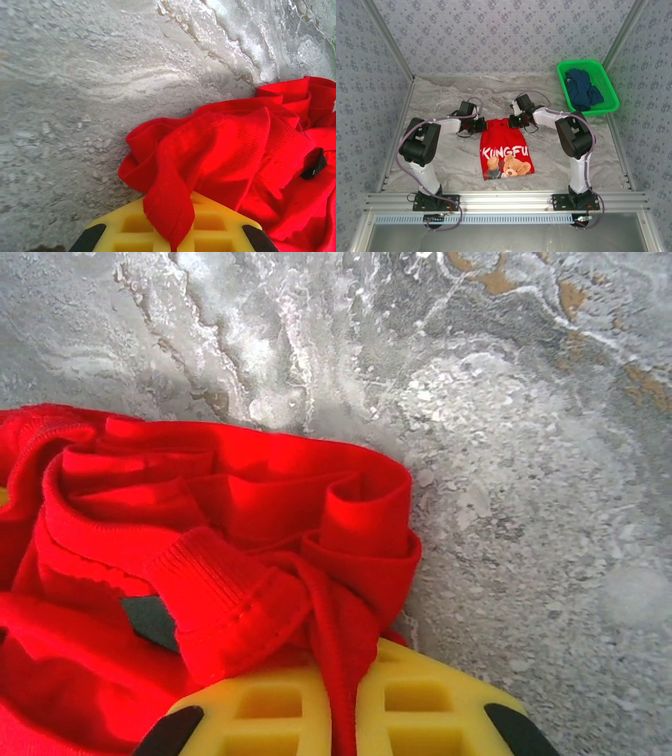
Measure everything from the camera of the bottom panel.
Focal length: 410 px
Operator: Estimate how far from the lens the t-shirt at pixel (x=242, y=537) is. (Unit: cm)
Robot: About 9.8 cm from the camera.
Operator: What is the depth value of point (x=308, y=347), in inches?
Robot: Somewhere near 4.2 in.
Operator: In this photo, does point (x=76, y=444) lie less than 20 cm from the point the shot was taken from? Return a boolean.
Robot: true
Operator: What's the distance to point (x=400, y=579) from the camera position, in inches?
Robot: Roughly 3.3 in.
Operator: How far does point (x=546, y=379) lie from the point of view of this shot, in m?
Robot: 0.084 m or so.
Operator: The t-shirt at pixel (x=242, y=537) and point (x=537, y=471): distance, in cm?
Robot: Around 6.7 cm, point to point.
